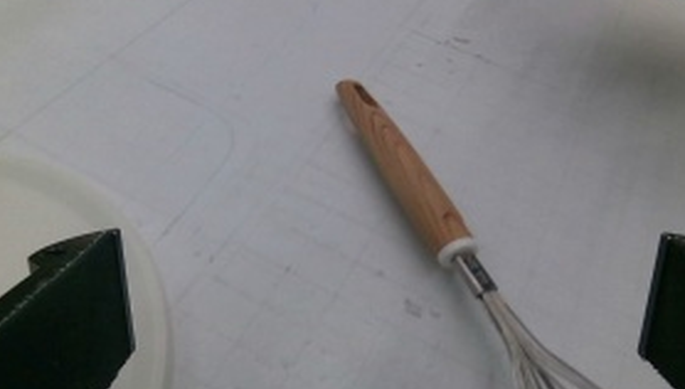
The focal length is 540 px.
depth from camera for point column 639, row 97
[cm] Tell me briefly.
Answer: Depth: 34.5 cm.
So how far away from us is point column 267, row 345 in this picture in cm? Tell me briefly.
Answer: Somewhere near 20.6 cm.
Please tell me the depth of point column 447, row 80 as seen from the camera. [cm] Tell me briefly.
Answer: Looks like 32.9 cm.
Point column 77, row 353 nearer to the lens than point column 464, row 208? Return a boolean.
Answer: true
